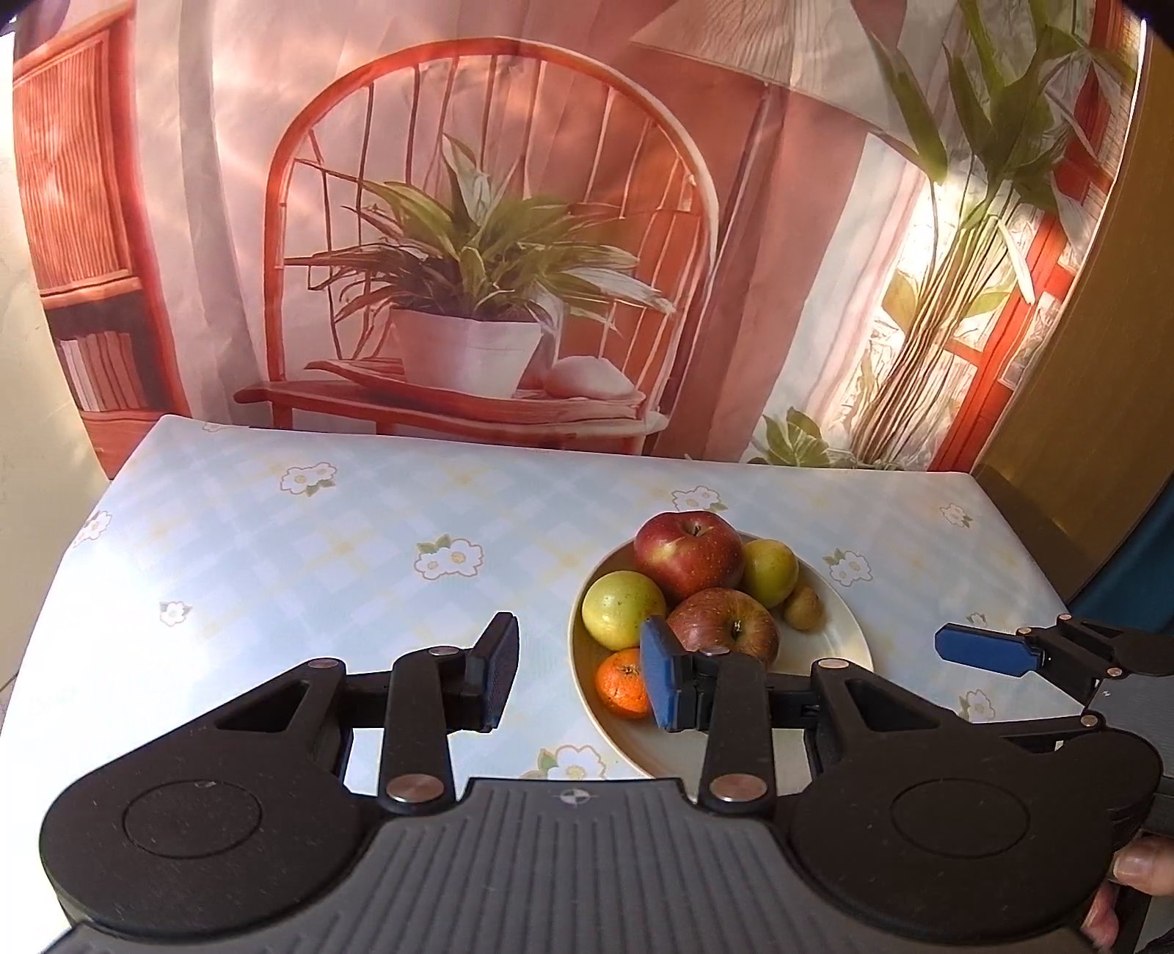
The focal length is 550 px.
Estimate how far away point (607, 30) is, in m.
0.302
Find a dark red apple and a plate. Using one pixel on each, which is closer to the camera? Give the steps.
Dark red apple: pixel (690, 551), depth ≈ 31.4 cm
Plate: pixel (658, 753), depth ≈ 27.4 cm
Depths: 27.4 < 31.4
Closer: plate
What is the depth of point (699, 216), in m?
0.423
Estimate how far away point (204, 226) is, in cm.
37.1
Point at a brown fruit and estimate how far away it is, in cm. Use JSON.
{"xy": [800, 610], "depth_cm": 33.9}
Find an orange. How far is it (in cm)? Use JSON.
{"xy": [621, 690], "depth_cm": 27.3}
